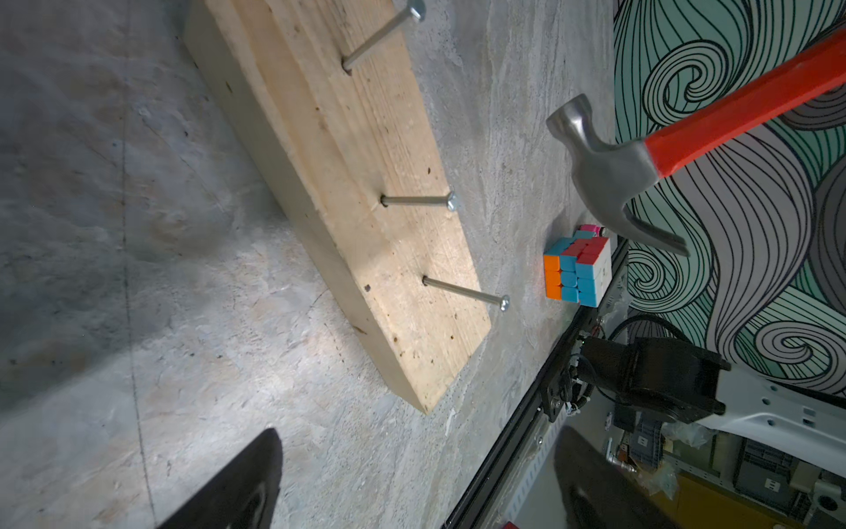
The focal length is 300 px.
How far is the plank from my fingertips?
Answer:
About 4.3 in.
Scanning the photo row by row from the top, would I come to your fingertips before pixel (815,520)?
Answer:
Yes.
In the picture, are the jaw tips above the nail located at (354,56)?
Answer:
No.
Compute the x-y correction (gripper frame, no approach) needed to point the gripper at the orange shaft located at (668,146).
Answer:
Right 4.8 in, up 2.9 in.
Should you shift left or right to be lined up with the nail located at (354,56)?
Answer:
Left.
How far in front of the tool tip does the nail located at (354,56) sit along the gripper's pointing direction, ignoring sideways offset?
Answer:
About 3.0 in.
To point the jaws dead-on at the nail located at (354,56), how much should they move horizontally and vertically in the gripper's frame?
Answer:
Left 1.0 in, up 4.2 in.
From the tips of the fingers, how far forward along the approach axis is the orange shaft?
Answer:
About 3.6 in.
